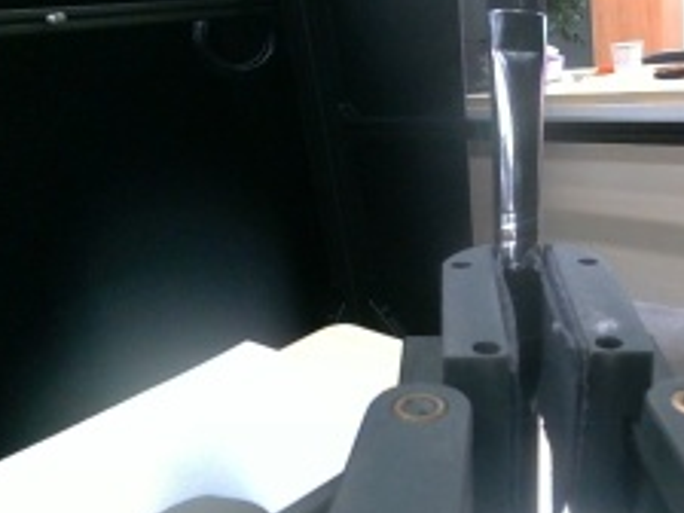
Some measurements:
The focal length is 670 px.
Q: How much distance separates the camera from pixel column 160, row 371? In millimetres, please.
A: 1363 mm.
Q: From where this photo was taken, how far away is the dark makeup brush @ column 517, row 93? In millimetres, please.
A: 88 mm.
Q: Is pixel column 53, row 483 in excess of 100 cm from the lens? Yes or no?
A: No.
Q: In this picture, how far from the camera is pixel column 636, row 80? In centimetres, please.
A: 145.0 cm.
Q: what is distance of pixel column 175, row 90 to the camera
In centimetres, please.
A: 136.6 cm.
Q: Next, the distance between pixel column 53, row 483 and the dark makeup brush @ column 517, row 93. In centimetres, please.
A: 47.0 cm.
